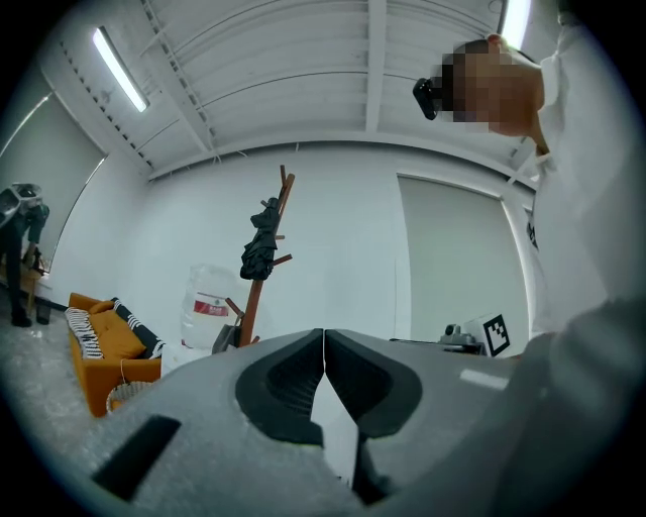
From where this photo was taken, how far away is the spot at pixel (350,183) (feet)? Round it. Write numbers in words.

Four feet.

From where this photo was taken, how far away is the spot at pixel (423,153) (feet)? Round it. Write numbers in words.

Four feet.

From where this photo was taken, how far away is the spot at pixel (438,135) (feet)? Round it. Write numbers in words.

Four feet.

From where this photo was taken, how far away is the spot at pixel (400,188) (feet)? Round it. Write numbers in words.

Four feet.

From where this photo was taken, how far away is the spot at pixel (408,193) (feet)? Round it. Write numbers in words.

Four feet.

